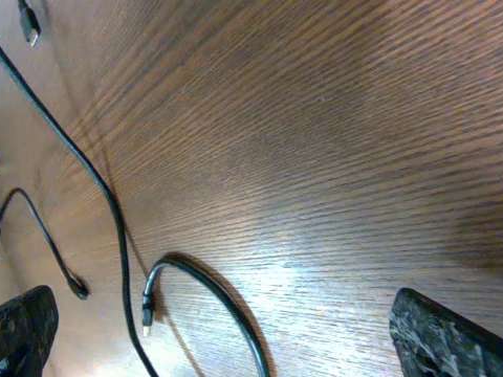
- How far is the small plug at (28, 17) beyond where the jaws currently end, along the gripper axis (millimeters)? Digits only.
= 224
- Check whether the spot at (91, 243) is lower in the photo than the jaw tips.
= no
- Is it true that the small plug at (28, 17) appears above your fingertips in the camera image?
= yes
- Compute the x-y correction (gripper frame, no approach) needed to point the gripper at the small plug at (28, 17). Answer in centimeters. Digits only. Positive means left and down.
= 15.6, -8.3
